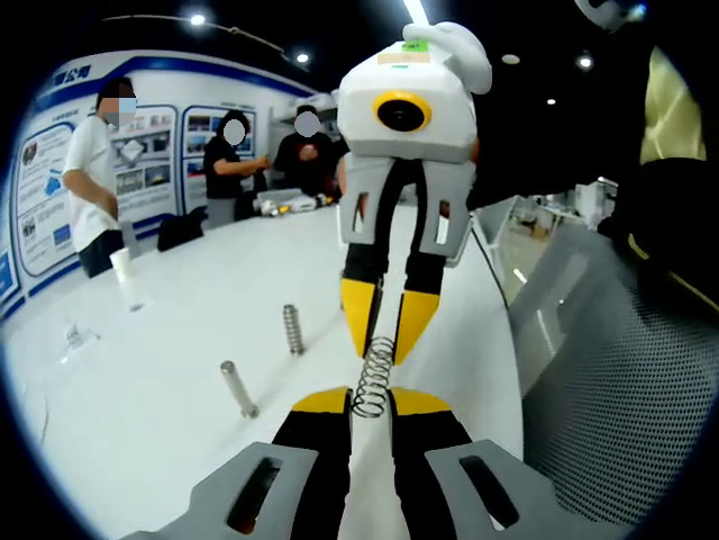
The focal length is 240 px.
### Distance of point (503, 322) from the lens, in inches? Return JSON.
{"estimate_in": 11.8}

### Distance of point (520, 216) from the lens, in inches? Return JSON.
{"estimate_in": 152.4}

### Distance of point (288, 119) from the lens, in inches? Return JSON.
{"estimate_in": 98.3}

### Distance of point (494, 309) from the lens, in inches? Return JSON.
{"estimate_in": 13.0}

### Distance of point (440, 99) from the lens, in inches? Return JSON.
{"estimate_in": 3.1}

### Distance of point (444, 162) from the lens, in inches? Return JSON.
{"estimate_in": 5.1}

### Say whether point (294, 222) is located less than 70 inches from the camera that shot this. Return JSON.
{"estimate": true}

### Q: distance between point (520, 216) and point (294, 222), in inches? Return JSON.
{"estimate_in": 177.4}

